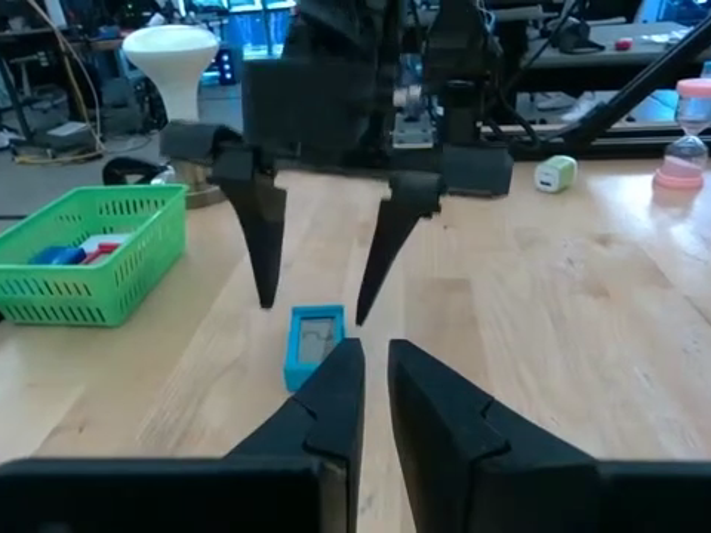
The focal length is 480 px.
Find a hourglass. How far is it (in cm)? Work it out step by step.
Position in the image: (704, 94)
Opposite edges: (680, 188), (707, 79)
Size in pixels = √((707 − 680)² + (188 − 79)²) = 112 px
Physical size ≈ 10.1 cm
Depth = focal length × physical size ÷ size in pixels = 480 × 10.1 ÷ 112 = 43.3 cm
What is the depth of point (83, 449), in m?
0.242
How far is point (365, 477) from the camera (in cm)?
21.7
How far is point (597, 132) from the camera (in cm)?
56.2
